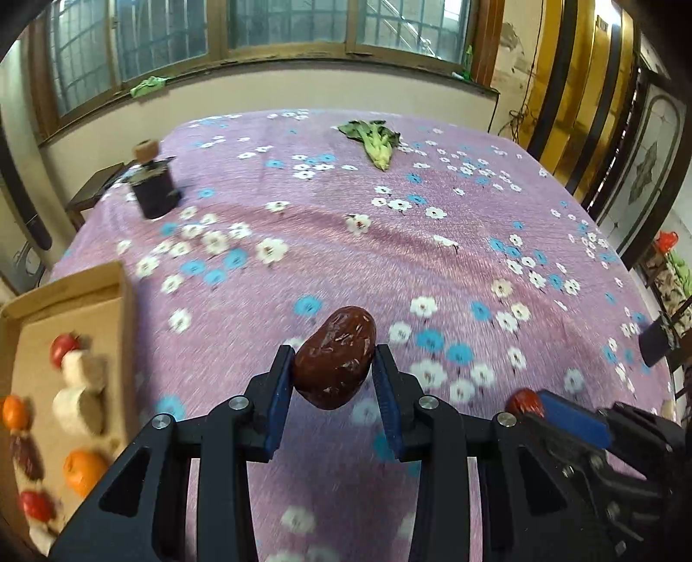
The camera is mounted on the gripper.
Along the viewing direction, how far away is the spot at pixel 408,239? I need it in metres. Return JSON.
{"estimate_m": 0.234}
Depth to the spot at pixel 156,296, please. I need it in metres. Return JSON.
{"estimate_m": 0.198}
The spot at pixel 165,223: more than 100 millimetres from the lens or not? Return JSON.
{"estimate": true}
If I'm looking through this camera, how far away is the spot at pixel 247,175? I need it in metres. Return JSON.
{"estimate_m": 0.324}
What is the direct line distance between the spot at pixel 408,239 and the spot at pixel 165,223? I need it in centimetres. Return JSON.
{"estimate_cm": 25.8}
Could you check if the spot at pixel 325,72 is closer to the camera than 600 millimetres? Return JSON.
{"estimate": false}
